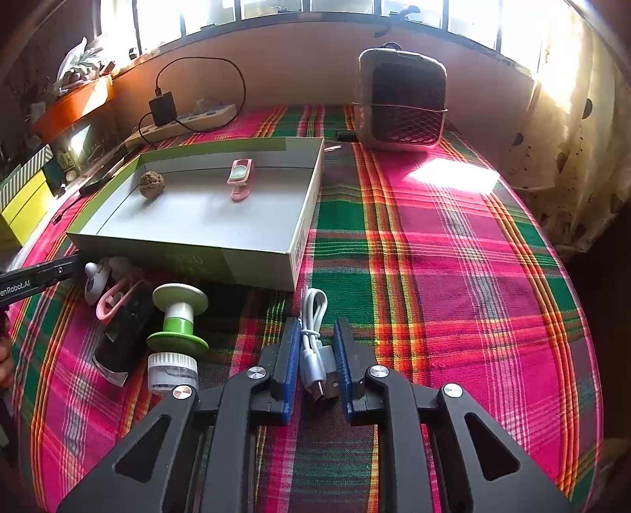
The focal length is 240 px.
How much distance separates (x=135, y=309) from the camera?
0.373 ft

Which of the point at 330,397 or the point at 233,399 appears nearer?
the point at 233,399

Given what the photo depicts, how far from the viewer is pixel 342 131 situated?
0.318 m

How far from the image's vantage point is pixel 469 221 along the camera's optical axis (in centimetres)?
18.8

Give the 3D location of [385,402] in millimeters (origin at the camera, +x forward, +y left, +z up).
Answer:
(65, -22, -43)

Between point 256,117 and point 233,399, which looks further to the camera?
point 256,117

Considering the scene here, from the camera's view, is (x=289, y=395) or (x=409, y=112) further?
(x=409, y=112)

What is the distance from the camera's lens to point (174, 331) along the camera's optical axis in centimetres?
10.3

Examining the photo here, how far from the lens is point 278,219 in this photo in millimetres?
186

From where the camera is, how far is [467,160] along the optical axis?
10.86 inches

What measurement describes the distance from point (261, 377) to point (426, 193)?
0.217 metres

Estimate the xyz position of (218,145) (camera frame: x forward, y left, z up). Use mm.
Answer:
(222, 102, 127)

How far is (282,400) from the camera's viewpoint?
7.0 cm

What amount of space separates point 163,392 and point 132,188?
0.872 ft

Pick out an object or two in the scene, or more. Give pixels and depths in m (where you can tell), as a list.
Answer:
- walnut (152, 184): 0.202 m
- pink clip (239, 178): 0.189 m
- pink carabiner (114, 300): 0.125 m
- white USB cable (314, 340)
- shallow green-edged box (221, 259): 0.129 m
- green-and-white bottle (175, 335): 0.096 m

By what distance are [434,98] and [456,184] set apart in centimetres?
10.6

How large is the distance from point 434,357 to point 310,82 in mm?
515

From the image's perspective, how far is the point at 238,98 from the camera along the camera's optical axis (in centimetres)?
42.3
